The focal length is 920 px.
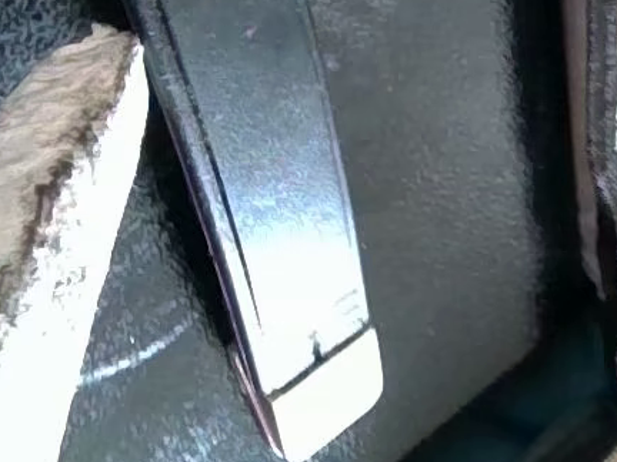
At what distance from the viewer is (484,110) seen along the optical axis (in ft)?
0.62

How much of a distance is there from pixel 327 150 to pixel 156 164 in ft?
0.10

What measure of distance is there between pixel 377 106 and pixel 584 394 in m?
0.12

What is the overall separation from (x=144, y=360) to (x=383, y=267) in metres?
0.05

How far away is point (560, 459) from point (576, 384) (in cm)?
2.0

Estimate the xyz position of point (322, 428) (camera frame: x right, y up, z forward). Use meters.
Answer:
(0.003, -0.039, 0.191)

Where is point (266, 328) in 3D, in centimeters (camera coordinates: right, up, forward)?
(-0.7, -1.7, 16.7)

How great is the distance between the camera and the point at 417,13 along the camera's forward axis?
16.7 centimetres

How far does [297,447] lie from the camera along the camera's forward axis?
0.618 ft

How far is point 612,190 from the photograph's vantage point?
21.0 cm

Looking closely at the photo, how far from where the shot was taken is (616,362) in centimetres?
24.1

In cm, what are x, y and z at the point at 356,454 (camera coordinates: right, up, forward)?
(1.2, -5.0, 21.4)

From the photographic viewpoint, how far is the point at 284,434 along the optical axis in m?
0.18

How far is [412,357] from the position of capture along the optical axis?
21.2 centimetres

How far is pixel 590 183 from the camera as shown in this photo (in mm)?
212

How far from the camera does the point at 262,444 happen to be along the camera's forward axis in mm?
193
